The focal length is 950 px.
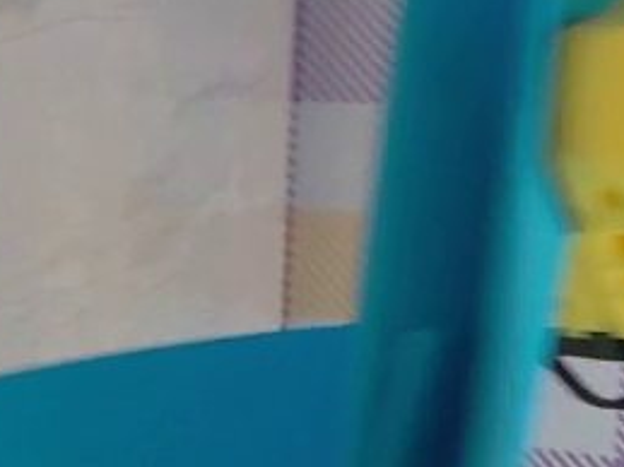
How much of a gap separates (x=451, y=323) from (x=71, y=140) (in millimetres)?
331

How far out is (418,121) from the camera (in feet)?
0.318

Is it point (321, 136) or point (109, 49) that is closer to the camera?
point (109, 49)

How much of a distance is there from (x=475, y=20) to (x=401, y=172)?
18 mm

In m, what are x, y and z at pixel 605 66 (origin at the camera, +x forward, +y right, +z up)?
(0.112, 0.035, 0.020)

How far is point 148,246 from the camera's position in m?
0.484

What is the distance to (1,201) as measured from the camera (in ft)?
1.164

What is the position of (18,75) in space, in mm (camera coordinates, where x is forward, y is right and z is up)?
(359, -112, 60)

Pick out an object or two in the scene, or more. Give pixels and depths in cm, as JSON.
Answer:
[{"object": "paper", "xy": [480, 263], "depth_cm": 9.7}]

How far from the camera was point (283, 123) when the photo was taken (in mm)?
693

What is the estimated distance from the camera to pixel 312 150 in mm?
758

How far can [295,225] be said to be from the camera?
754 mm

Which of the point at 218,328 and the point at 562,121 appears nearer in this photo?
the point at 562,121

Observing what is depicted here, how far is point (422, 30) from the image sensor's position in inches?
3.86

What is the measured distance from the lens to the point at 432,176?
3.80 inches

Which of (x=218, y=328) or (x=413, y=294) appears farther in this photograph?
(x=218, y=328)

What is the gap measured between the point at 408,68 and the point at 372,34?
0.660 meters

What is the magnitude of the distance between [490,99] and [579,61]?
0.019 metres
